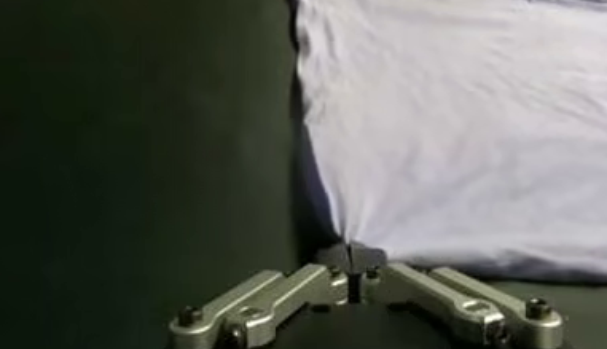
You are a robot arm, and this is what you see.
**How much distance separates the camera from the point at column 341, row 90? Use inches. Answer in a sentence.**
Along the camera's viewing axis, the point at column 341, row 90 is 13.9 inches out.

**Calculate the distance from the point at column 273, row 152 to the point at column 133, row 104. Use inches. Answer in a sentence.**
As the crow flies, the point at column 273, row 152 to the point at column 133, row 104 is 3.5 inches.

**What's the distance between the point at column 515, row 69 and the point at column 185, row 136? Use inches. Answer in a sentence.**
The point at column 515, row 69 and the point at column 185, row 136 sit about 10.6 inches from each other.

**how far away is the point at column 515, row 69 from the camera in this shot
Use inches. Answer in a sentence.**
The distance from the camera to the point at column 515, row 69 is 16.1 inches.

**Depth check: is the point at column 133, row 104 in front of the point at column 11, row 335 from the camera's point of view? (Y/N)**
N

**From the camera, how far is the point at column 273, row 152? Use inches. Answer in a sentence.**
The point at column 273, row 152 appears at a camera distance of 11.8 inches.

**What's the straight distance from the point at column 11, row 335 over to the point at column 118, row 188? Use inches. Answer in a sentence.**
Taking depth into account, the point at column 11, row 335 and the point at column 118, row 188 are 3.2 inches apart.

